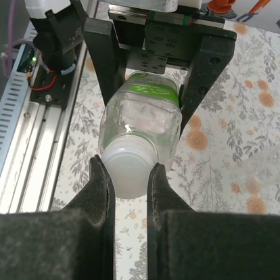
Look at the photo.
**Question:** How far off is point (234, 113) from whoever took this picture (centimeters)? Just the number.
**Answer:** 59

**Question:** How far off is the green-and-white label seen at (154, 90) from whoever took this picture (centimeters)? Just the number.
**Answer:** 20

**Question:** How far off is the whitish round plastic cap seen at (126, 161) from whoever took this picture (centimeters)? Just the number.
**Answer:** 14

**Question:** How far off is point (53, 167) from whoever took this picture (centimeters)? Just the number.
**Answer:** 47

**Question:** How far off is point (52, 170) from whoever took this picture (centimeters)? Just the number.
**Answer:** 47

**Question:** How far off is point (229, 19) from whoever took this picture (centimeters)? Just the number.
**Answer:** 78

